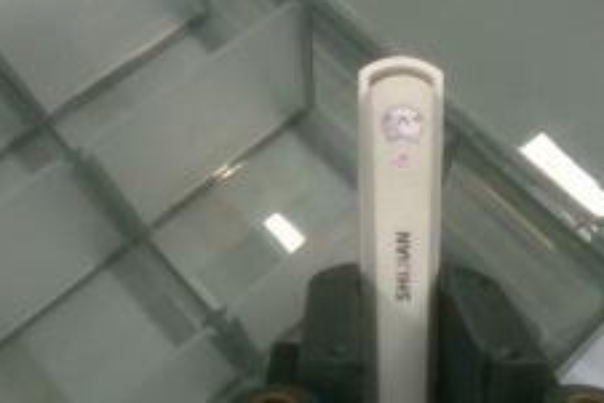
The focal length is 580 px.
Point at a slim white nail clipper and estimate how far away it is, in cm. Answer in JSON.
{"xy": [402, 81], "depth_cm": 9.0}
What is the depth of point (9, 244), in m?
0.12
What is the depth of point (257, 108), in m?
0.15
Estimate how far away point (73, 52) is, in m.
0.16
